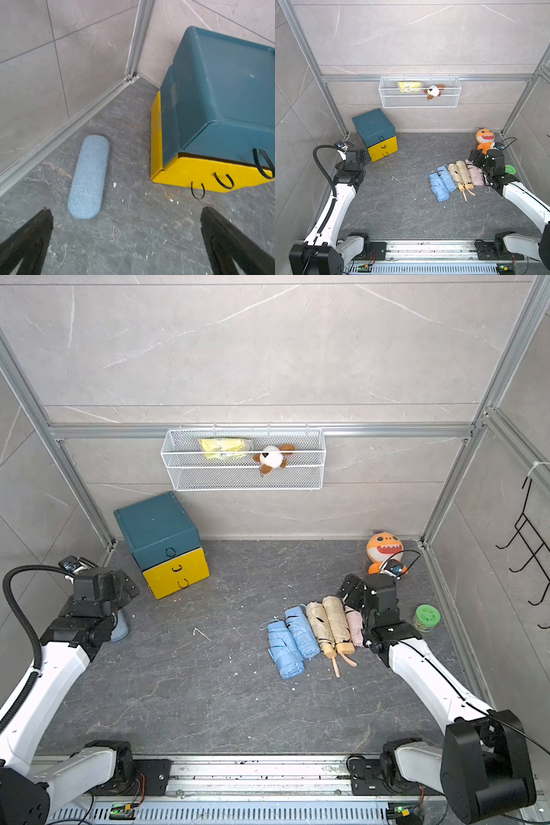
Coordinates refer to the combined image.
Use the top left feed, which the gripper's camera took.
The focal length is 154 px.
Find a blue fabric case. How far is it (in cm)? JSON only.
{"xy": [88, 176], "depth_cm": 29.9}
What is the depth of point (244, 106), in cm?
19.4
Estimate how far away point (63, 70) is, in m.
0.332
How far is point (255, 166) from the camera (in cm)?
25.1
